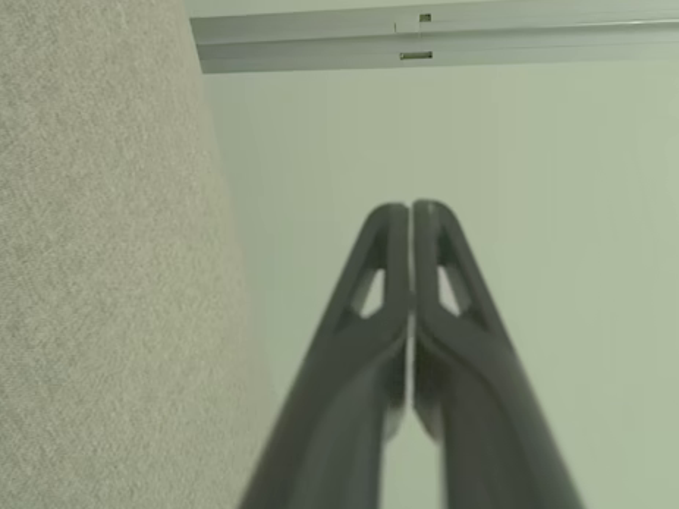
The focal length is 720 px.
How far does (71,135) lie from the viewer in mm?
274

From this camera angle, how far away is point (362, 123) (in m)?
0.798

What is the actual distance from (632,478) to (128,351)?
3.060ft

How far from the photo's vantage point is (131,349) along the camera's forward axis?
0.326 m

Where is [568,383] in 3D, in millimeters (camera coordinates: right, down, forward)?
(310, 173, 961)

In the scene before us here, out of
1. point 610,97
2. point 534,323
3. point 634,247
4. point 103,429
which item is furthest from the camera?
point 534,323

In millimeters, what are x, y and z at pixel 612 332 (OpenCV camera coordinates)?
(348, 98, 896)

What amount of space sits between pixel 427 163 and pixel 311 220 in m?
0.168

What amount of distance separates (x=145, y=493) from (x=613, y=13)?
0.589 m

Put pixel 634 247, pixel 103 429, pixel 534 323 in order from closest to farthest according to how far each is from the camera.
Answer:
pixel 103 429
pixel 634 247
pixel 534 323

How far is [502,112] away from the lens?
0.753 metres

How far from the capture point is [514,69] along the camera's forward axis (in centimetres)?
72.2

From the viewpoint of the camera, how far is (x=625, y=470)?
1.034 metres

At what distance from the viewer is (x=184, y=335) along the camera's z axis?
0.383 m

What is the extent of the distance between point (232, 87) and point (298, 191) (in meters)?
0.149

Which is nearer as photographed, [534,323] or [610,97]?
[610,97]

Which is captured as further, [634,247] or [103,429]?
[634,247]

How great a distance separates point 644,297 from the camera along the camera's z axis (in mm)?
854

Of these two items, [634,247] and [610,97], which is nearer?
[610,97]

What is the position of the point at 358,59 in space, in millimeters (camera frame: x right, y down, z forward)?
(21, -211, 751)

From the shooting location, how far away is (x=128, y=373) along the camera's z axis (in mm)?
324

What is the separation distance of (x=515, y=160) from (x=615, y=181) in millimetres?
113

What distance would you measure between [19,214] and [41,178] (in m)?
0.018
